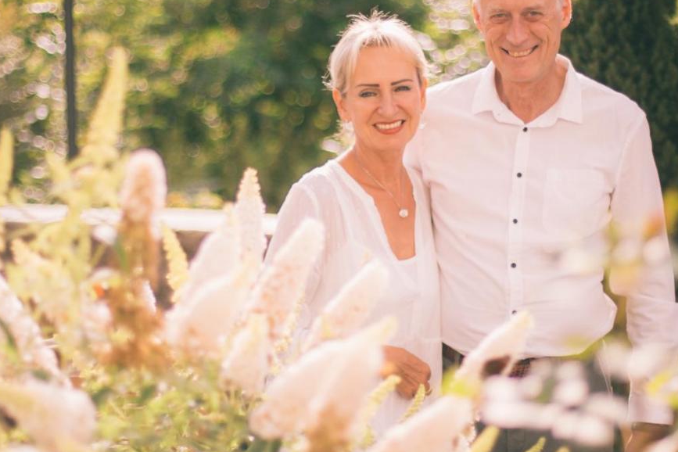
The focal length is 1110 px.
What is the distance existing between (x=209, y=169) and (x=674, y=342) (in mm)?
7158

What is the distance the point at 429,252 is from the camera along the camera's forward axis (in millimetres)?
2431

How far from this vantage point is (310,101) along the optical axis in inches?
384

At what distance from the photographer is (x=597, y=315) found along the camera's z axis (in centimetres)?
247

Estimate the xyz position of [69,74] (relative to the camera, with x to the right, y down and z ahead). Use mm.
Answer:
(-1284, -722, 5328)

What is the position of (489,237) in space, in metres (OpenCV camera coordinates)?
(0.33, 0.03, 2.46)

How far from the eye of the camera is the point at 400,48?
239 centimetres

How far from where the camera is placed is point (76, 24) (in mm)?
9952

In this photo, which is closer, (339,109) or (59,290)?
(59,290)

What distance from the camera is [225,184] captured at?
9.05 metres

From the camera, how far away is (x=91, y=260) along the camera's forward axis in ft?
3.55

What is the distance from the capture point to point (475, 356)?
3.45ft

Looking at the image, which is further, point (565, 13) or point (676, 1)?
point (676, 1)

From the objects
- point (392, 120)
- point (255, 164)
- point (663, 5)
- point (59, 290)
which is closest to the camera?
point (59, 290)

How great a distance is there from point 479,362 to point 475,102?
5.25 feet

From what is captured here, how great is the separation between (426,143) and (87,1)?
26.0 ft

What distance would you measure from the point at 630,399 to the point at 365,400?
1.75 meters

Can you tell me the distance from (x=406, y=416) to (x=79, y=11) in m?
9.17

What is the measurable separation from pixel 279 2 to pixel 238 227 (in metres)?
9.13

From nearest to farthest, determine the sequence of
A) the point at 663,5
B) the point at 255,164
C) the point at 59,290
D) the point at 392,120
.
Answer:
the point at 59,290
the point at 392,120
the point at 663,5
the point at 255,164

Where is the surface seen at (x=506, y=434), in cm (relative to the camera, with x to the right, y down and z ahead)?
(36, 45, 241)

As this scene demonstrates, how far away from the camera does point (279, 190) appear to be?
885 cm

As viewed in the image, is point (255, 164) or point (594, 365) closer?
point (594, 365)
